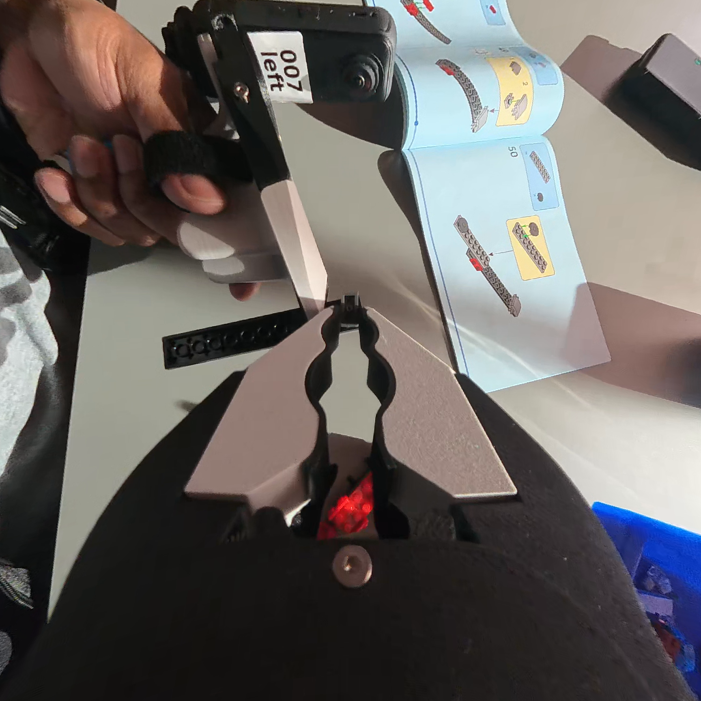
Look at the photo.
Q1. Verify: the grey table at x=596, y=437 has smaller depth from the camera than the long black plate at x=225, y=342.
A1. no

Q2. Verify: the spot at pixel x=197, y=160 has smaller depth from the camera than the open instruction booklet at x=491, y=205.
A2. yes

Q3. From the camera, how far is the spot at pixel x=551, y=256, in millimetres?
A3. 259

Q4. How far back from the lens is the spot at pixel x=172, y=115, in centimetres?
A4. 14.2

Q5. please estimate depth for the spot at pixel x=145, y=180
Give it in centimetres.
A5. 15.2

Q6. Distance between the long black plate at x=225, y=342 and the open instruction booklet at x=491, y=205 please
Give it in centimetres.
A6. 22.9

